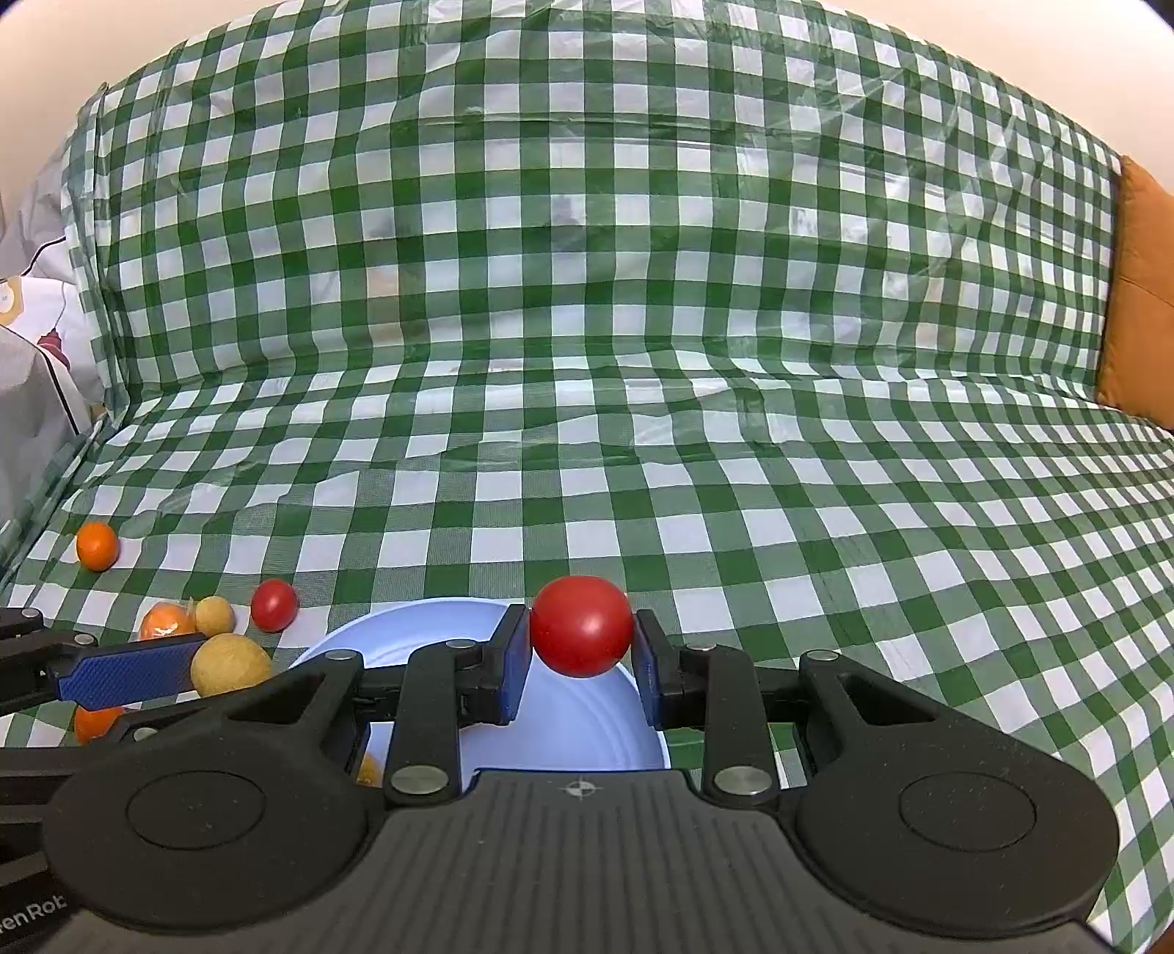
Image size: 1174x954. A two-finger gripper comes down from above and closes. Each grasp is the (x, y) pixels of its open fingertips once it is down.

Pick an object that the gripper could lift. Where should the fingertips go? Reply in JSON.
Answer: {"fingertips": [[243, 591], [315, 619]]}

